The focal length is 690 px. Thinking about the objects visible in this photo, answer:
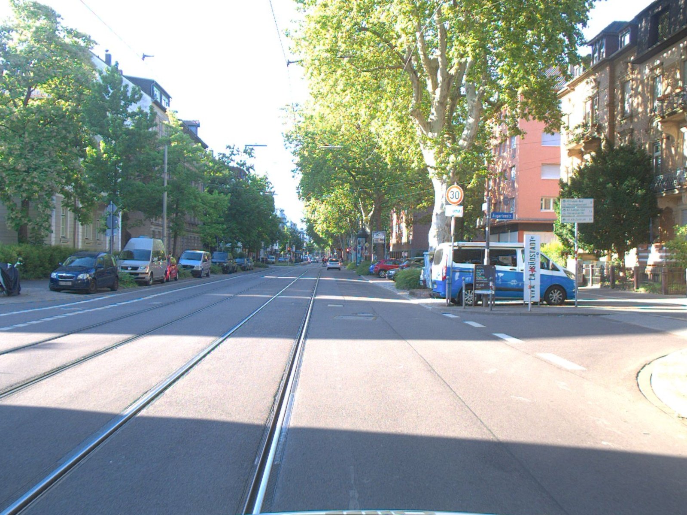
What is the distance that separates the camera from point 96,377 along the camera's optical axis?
863 centimetres

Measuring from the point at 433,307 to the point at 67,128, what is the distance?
2276cm

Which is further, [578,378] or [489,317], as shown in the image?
[489,317]

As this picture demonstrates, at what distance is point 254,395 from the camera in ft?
24.7

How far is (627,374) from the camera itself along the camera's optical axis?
9405mm

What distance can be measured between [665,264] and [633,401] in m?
27.1

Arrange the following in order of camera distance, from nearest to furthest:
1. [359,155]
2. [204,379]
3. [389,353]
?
[204,379], [389,353], [359,155]

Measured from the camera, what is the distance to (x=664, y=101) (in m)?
33.7

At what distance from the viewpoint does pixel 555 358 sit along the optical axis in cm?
1052

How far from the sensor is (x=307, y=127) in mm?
65162

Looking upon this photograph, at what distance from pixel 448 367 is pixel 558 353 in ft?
8.34

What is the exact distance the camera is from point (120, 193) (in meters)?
33.3

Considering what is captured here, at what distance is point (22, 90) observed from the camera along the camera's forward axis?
113 ft

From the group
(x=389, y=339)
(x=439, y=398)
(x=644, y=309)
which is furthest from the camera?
(x=644, y=309)

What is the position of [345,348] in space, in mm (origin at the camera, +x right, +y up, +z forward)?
(39, -1457, 11668)

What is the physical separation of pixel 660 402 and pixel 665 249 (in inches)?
1051

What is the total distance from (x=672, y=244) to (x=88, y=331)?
25313 millimetres

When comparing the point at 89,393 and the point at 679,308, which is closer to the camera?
the point at 89,393

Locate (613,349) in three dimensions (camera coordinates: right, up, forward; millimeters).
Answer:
(4647, -1506, 11948)

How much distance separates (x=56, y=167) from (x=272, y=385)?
2981 centimetres

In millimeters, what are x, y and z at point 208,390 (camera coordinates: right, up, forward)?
(-1518, -1430, 7802)

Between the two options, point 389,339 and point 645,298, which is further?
point 645,298

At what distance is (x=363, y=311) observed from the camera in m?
20.2
